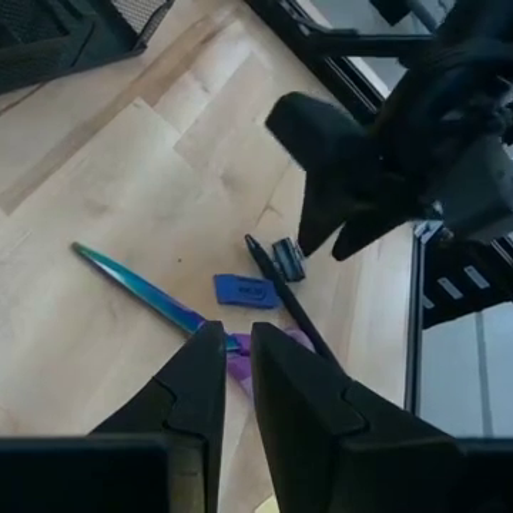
1. How far off are the gripper fingertips from the scissors? I need it in centimetres. Roughly is fine.
17 cm
2. The black pen — left of the gripper or not?
Nope
3. Please tell me the depth of the black pen as seen from the camera. I need it in centimetres. Roughly is fine.
34 cm
